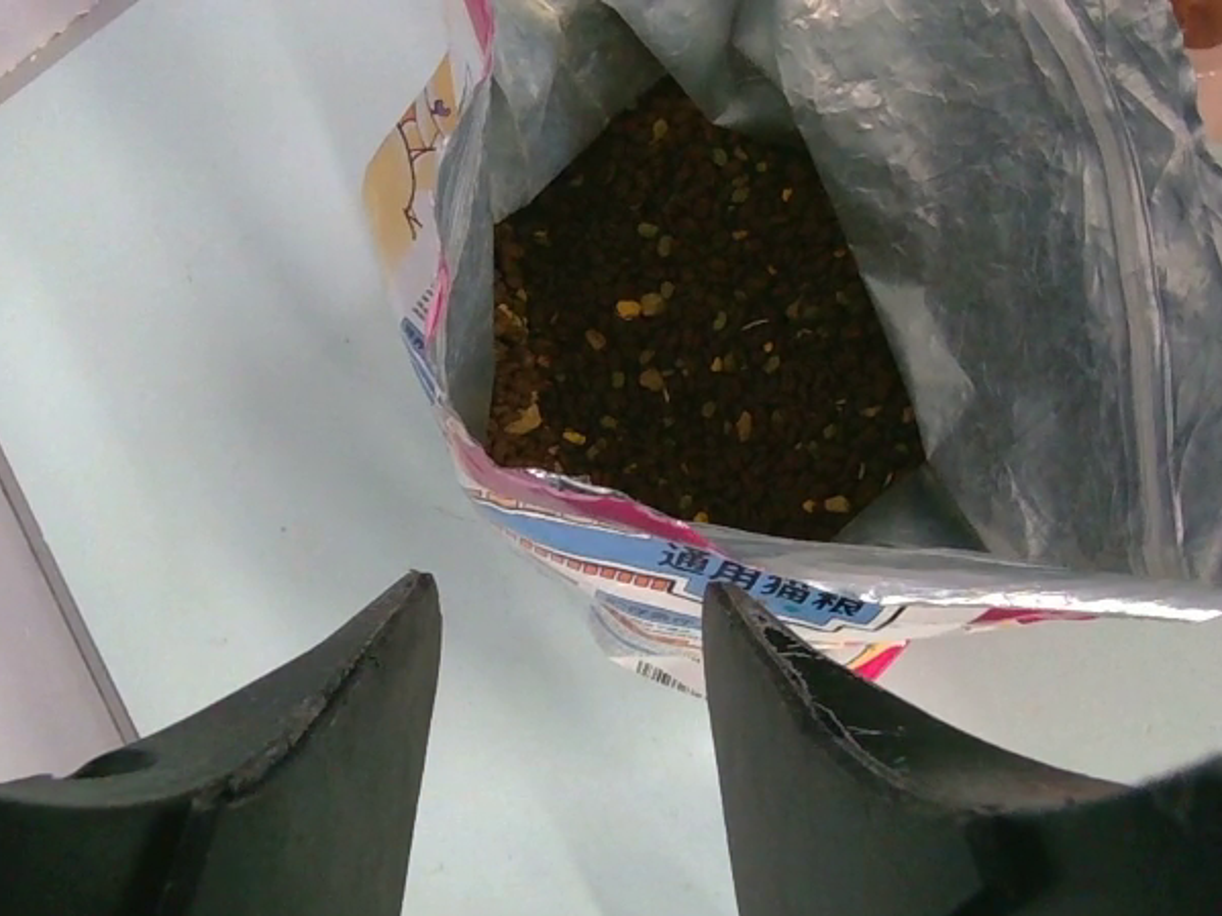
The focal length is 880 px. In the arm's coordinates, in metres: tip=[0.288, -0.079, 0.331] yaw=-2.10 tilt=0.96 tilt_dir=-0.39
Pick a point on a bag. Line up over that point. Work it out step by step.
Bag: at (1047, 219)
Going straight down, the gripper lands at: (611, 583)
Error right in the image ≈ 0.105 m
Error up in the image ≈ 0.087 m
Image right, in the arm's axes = (cos(yaw), sin(yaw)) = (cos(-2.10), sin(-2.10)) = (-0.505, -0.863)
Image up, in the arm's axes = (-sin(yaw), cos(yaw)) = (0.863, -0.505)
Move = error right · image right + error up · image up = 0.105 · (-0.505, -0.863) + 0.087 · (0.863, -0.505) = (0.022, -0.135) m
Goal = tip + move = (0.288, -0.079) + (0.022, -0.135) = (0.310, -0.214) m
Length of the move = √(0.022² + (-0.135)²) = 0.137 m
Lined up to begin with (within 0.02 m)? 0.137 ≥ 0.02, so no
